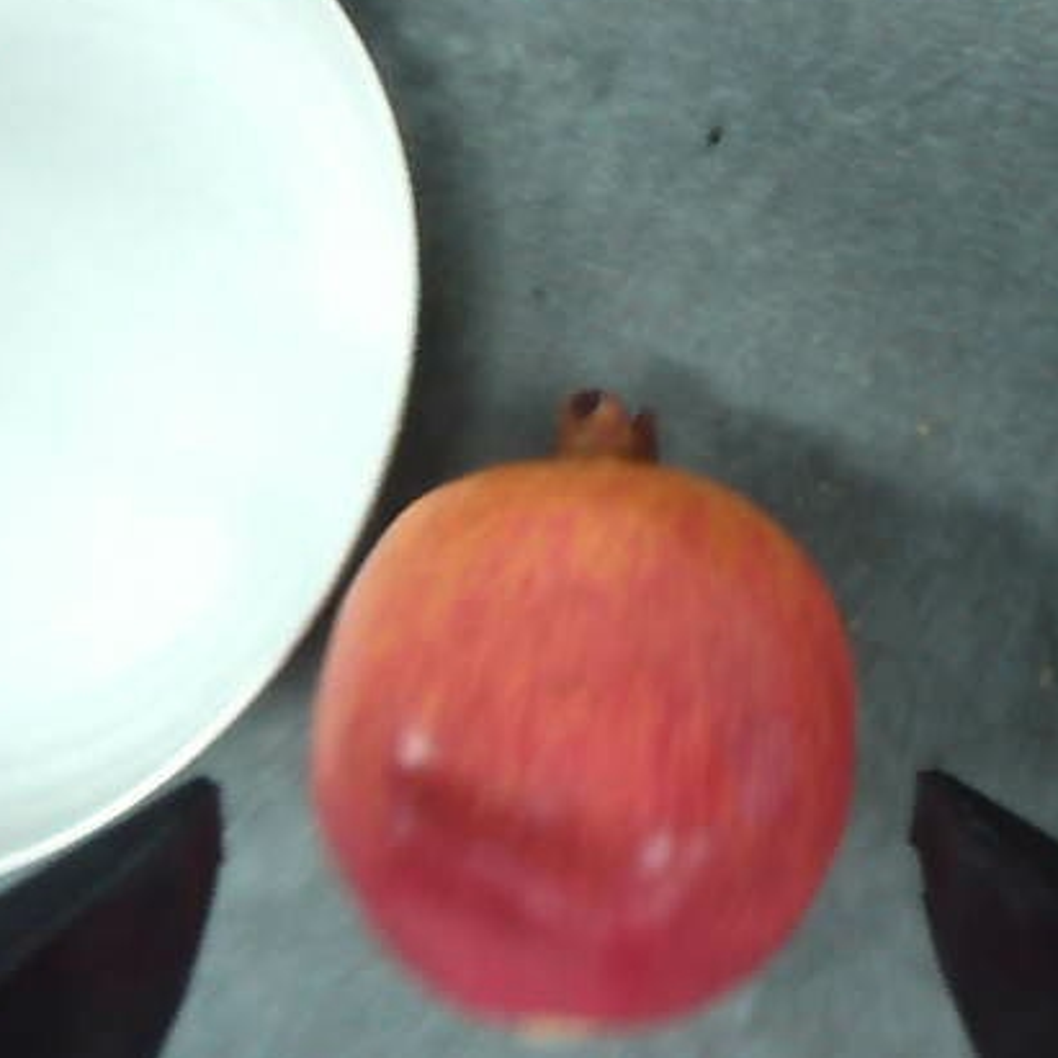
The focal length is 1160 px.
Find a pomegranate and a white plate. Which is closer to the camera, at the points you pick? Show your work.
Pomegranate: pixel (583, 758), depth ≈ 13.2 cm
White plate: pixel (73, 214), depth ≈ 23.7 cm
Comparison: 13.2 < 23.7
Closer: pomegranate
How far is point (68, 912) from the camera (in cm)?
9.4
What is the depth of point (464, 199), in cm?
22.3
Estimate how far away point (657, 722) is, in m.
0.133
